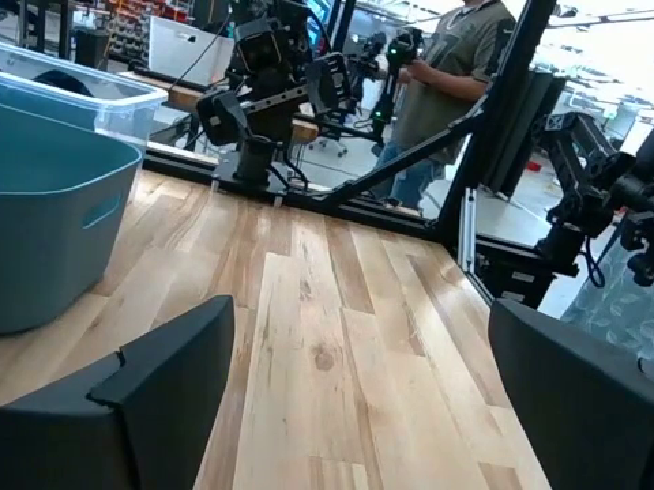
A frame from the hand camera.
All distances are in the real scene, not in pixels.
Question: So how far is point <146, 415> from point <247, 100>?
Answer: 55.8 cm

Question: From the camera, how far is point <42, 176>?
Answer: 44.6 cm

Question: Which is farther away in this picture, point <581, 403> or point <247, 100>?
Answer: Point <247, 100>

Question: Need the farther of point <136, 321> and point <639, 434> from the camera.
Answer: Point <136, 321>

